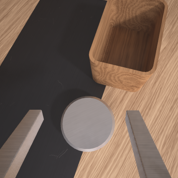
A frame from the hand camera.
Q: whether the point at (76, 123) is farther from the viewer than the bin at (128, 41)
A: no
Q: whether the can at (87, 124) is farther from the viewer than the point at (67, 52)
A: no
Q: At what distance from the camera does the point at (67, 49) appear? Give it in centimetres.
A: The point at (67, 49) sits about 30.1 centimetres away.
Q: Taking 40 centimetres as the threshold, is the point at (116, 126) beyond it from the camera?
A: no
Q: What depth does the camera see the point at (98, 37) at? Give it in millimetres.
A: The depth is 217 millimetres.
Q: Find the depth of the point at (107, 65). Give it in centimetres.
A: I'd estimate 19.5 centimetres.
